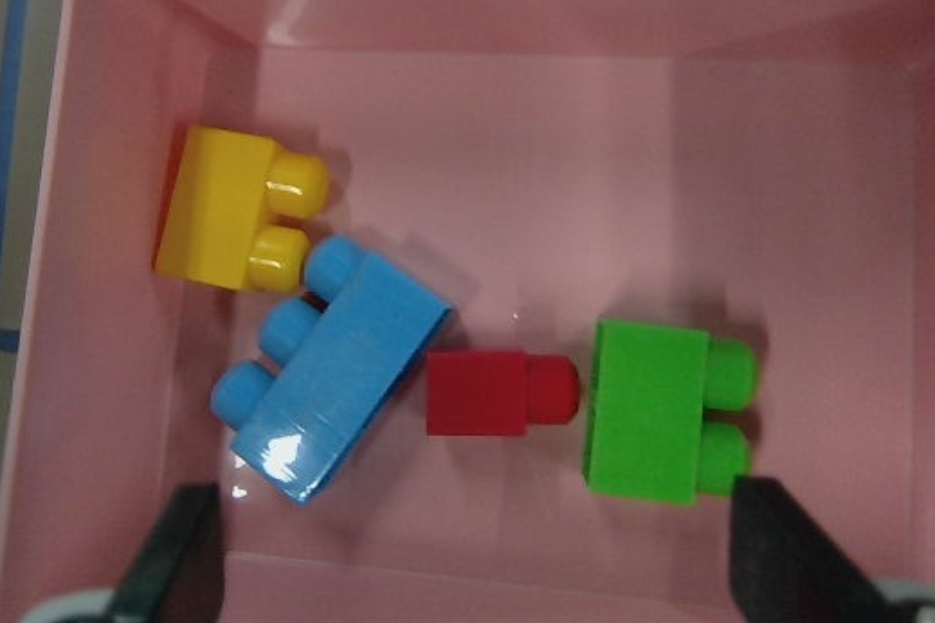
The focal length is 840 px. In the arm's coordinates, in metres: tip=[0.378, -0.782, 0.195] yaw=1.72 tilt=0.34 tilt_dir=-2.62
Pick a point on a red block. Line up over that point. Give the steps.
Red block: pixel (480, 391)
Where the gripper would land: (499, 434)
Offset right in the picture ≈ -0.007 m
Offset up in the picture ≈ 0.015 m
Picture right, in the arm's axes = (cos(yaw), sin(yaw)) = (cos(1.72), sin(1.72)) = (-0.149, 0.989)
Picture up, in the arm's axes = (-sin(yaw), cos(yaw)) = (-0.989, -0.149)
Move = offset right * picture right + offset up * picture up = -0.007 * (-0.149, 0.989) + 0.015 * (-0.989, -0.149) = (-0.014, -0.009) m
Target = tip + move = (0.378, -0.782) + (-0.014, -0.009) = (0.364, -0.791) m
Distance to move = sqrt((-0.014)^2 + (-0.009)^2) = 0.017 m
Lined up to begin with (within 0.02 m)? 0.017 < 0.02, so yes
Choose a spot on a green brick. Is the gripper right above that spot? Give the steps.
Green brick: pixel (654, 382)
Where the gripper would land: (499, 434)
Offset right in the picture ≈ 0.058 m
Offset up in the picture ≈ 0.018 m
Picture right, in the arm's axes = (cos(yaw), sin(yaw)) = (cos(1.72), sin(1.72)) = (-0.149, 0.989)
Picture up, in the arm's axes = (-sin(yaw), cos(yaw)) = (-0.989, -0.149)
Move = offset right * picture right + offset up * picture up = 0.058 * (-0.149, 0.989) + 0.018 * (-0.989, -0.149) = (-0.026, 0.055) m
Target = tip + move = (0.378, -0.782) + (-0.026, 0.055) = (0.352, -0.727) m
Distance to move = sqrt((-0.026)^2 + 0.055^2) = 0.061 m
Lined up (within 0.02 m)? 0.061 >= 0.02, so no
